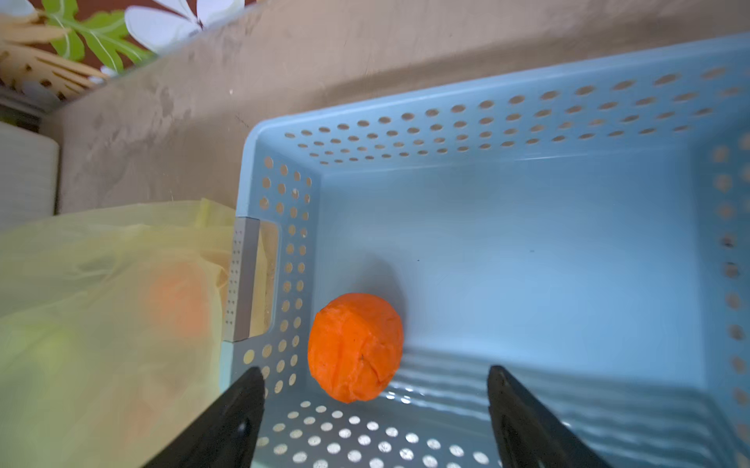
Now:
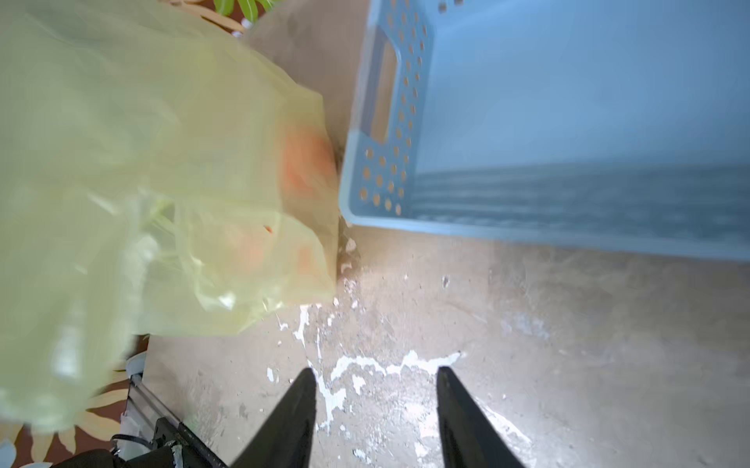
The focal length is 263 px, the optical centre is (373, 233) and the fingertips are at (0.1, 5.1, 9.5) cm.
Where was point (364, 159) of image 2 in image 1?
[242, 366]
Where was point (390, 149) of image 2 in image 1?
[275, 332]
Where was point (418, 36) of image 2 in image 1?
[302, 192]
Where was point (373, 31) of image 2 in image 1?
[243, 224]
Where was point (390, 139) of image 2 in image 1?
[275, 320]
